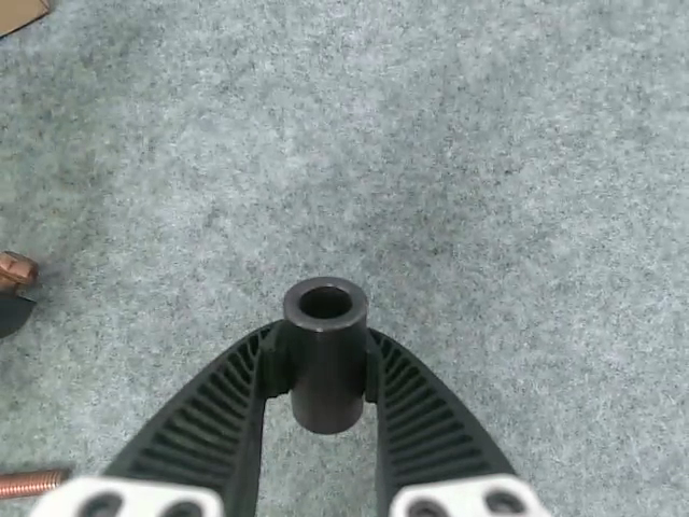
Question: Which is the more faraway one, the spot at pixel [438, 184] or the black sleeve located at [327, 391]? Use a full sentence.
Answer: Ranking the spot at pixel [438, 184] and the black sleeve located at [327, 391] by depth, the farther comes out as the spot at pixel [438, 184].

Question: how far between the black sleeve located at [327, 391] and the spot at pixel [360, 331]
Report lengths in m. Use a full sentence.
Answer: The direct distance between the black sleeve located at [327, 391] and the spot at pixel [360, 331] works out to 0.02 m.

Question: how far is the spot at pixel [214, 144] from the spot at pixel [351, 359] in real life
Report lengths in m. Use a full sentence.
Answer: From the spot at pixel [351, 359] to the spot at pixel [214, 144] it is 0.17 m.

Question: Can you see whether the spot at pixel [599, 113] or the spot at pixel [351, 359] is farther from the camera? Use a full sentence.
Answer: Of the spot at pixel [599, 113] and the spot at pixel [351, 359], the one with the larger depth is the spot at pixel [599, 113].

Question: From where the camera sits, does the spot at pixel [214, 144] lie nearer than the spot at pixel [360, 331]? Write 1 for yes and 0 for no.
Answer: 0

